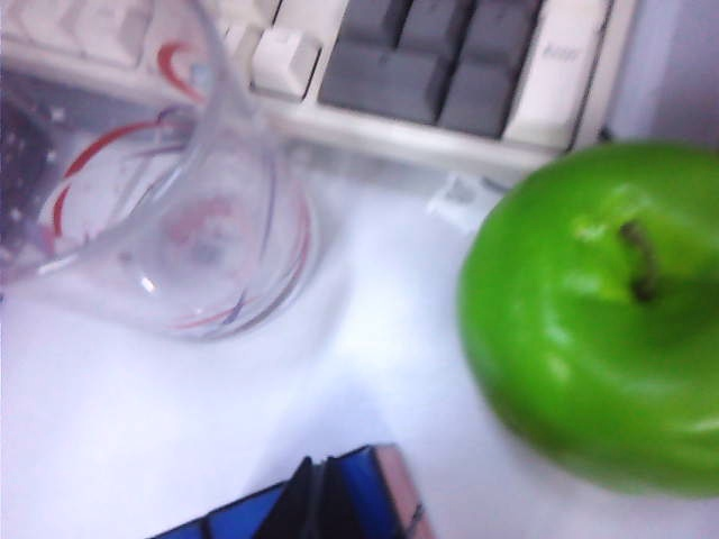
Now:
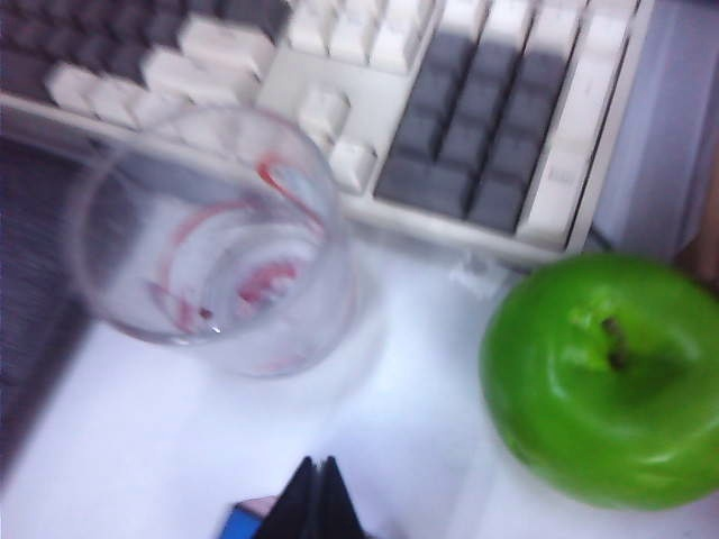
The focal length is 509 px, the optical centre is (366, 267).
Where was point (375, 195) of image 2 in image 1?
[320, 101]
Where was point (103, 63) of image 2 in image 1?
out of view
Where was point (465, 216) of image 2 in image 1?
[437, 119]
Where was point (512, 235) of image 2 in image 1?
[499, 139]
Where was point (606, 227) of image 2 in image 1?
[624, 132]
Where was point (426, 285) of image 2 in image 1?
[397, 220]
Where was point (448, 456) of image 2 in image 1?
[427, 429]
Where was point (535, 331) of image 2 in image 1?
[524, 253]
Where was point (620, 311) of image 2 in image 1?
[644, 214]
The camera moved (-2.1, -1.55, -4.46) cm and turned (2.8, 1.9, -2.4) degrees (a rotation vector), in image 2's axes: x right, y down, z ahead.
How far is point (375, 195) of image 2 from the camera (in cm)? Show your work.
Same point in image 1: (320, 101)
Lens distortion: small
Without the rotation = (320, 101) rotated by (-2.8, -1.9, 2.4) degrees = (310, 126)
Disparity in y = 126 - 195 = -69 px
Pixels from centre = 126 - 267 = -141 px
Depth = (focal length * move down - pixels from centre * move ahead) / disparity = (509 * (-1.55) - (-141) * (-4.46)) / (-69) = (-788.95 - 628.86) / (-69) = -1417.81 / (-69) = 20.5 cm
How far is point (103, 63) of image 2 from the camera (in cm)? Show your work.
Same point in image 1: out of view, so can't triangulate
Estimated depth ~ 23.8 cm
